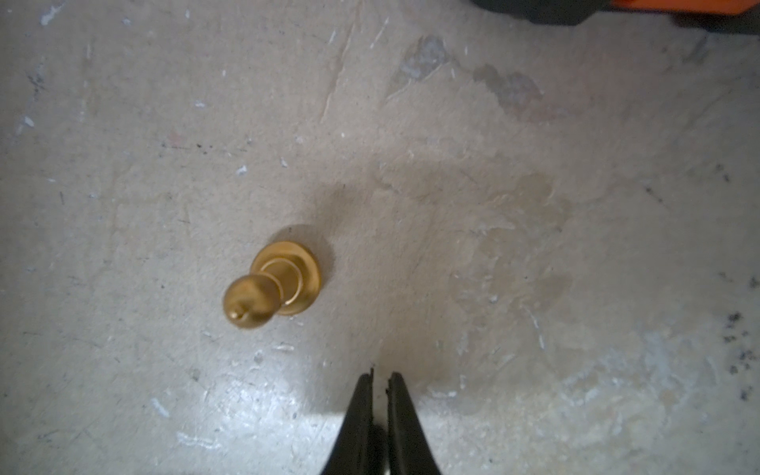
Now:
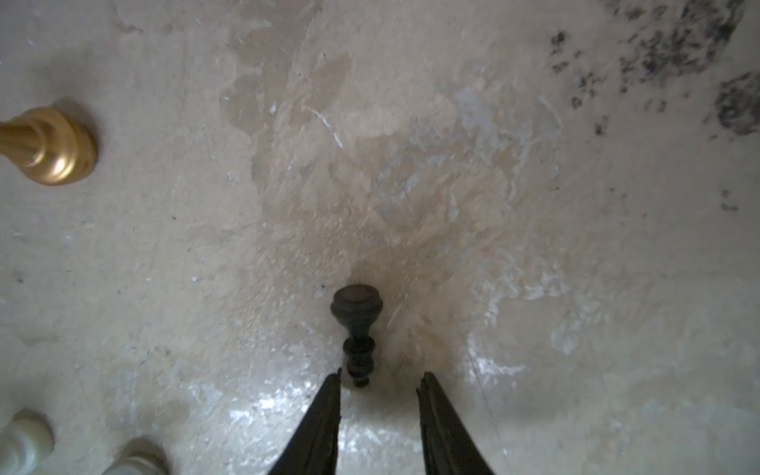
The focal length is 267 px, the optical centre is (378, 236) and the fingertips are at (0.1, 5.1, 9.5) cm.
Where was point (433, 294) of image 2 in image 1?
out of view
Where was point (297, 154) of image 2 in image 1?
[503, 343]
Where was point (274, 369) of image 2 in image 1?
out of view
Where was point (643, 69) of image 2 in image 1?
out of view
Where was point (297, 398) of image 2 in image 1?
out of view
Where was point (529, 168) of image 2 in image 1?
[685, 410]
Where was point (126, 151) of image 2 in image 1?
[347, 291]
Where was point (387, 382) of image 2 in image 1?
out of view
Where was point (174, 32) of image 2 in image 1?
[427, 203]
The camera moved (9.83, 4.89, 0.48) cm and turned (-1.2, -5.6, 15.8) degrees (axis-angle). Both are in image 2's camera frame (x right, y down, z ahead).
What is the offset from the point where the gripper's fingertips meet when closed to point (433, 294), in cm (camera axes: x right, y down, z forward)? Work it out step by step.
Same point in image 1: out of view, so can't triangulate
Depth by eye ~ 9.8 cm
Right of the camera = (x - centre x) * depth / focal length = (433 - 378) * 9.8 / 267 = 2.0 cm
Down from the camera = (y - centre y) * depth / focal length = (294 - 236) * 9.8 / 267 = 2.1 cm
Offset = (right, down, depth) - fingertips = (2.0, 2.1, 9.8) - (0.1, 5.1, 9.5) = (1.9, -3.0, 0.3) cm
Would closing now pinch that exact spot? no
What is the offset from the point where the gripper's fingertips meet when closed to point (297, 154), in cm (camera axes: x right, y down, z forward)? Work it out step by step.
Same point in image 1: (503, 343)
Lens distortion: small
Without the rotation = (503, 343) rotated by (1.2, 5.6, -15.8) degrees = (561, 299)
Disparity in x = 561 - 297 = 264 px
Pixels from centre = 561 - 378 = 183 px
Depth = (focal length * move right - pixels from centre * move ahead) / disparity = (267 * 9.83 - 183 * 0.48) / 264 = (2624.61 - 87.84) / 264 = 2536.77 / 264 = 9.6 cm
Right of the camera ~ -2.9 cm
Down from the camera ~ -2.7 cm
Offset = (right, down, depth) - fingertips = (-2.9, -2.7, 9.6) - (0.1, 5.1, 9.5) = (-3.0, -7.8, 0.1) cm
Would closing now pinch that exact spot? no
